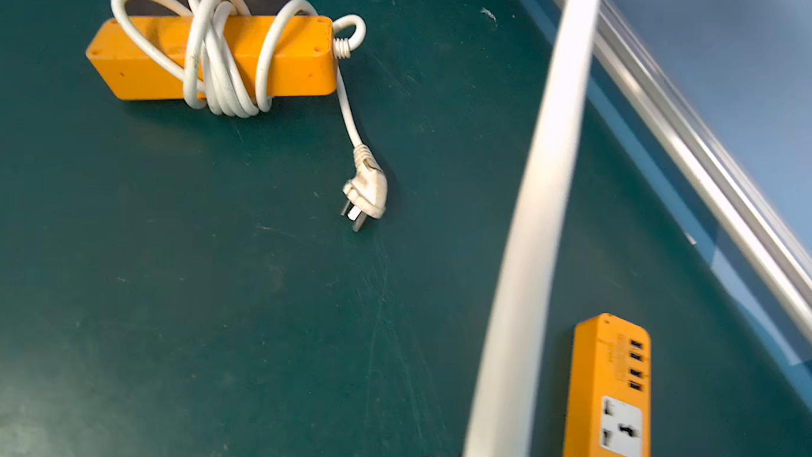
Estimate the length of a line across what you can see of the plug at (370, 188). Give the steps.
Real size ≈ 3.3 cm
Edge pixels: (344, 186), (386, 190)
Size in the image = √((386 - 344)² + (190 - 186)²) = 42 px
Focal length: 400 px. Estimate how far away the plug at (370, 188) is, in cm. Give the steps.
Distance = focal length × real size / size in the image = 400 × 3.3 / 42 = 31.4 cm
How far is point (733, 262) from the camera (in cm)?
41.7
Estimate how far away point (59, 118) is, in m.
0.283
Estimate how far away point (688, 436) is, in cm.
34.2
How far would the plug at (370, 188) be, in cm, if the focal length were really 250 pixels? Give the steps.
Distance = focal length × real size / size in the image = 250 × 3.3 / 42 = 19.6 cm
